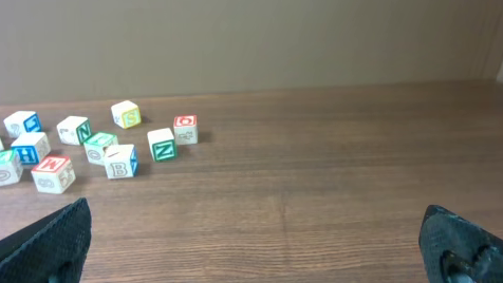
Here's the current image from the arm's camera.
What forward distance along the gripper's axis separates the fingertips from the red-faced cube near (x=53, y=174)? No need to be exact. 24 centimetres
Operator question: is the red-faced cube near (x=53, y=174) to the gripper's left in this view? yes
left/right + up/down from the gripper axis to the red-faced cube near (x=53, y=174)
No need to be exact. 23 centimetres left / 17 centimetres down
